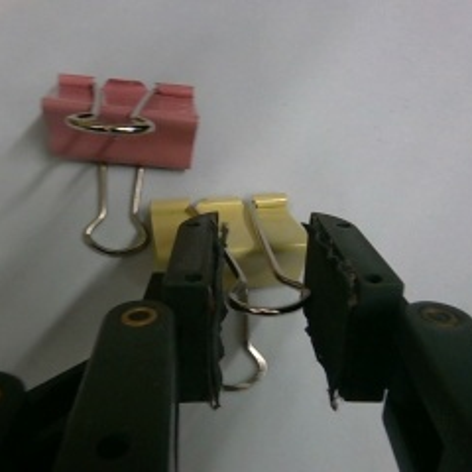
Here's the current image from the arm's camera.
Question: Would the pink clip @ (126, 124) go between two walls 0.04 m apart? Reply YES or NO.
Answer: YES

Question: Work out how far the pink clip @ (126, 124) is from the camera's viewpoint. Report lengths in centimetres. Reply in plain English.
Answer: The pink clip @ (126, 124) is at a depth of 11.5 cm.

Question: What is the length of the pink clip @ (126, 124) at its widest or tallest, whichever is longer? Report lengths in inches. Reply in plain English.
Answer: The physical length of the pink clip @ (126, 124) comes to roughly 1.6 in.

